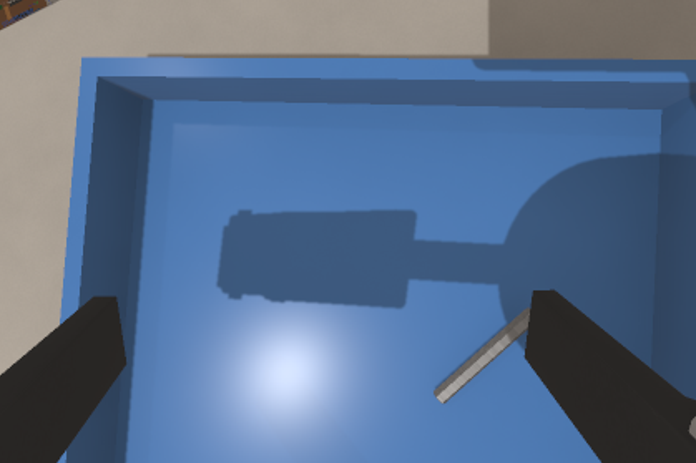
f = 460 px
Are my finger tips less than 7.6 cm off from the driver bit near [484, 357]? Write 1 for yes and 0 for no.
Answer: 1
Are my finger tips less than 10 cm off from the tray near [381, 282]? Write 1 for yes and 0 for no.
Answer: 1
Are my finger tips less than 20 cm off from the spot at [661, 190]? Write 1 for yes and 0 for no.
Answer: 1
